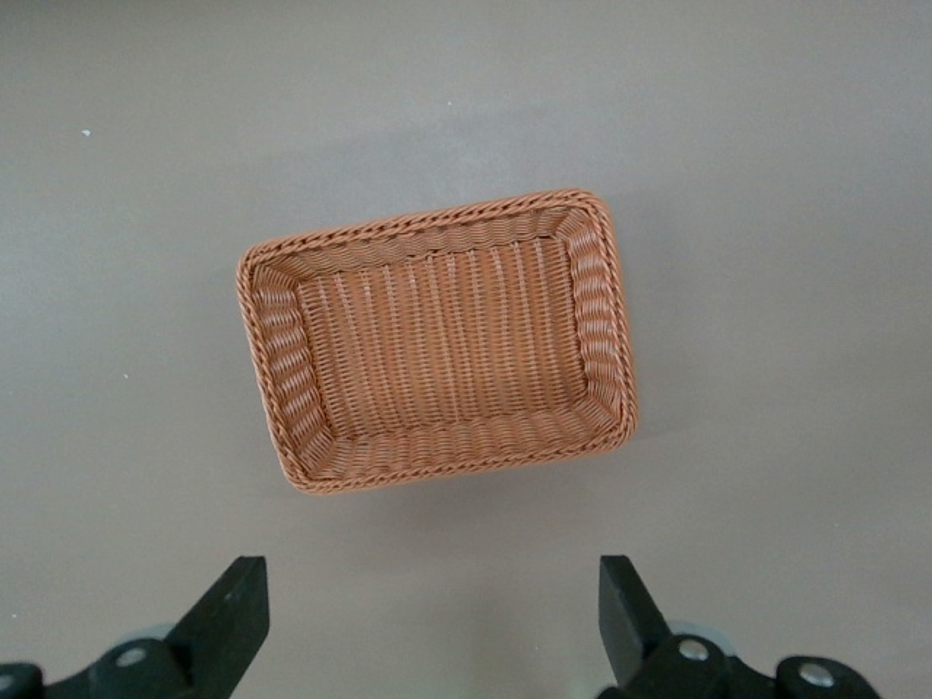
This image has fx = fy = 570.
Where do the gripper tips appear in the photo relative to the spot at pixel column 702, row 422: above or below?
Below
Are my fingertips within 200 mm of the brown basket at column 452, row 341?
Nope
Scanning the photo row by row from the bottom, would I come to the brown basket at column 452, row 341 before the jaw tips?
Nope
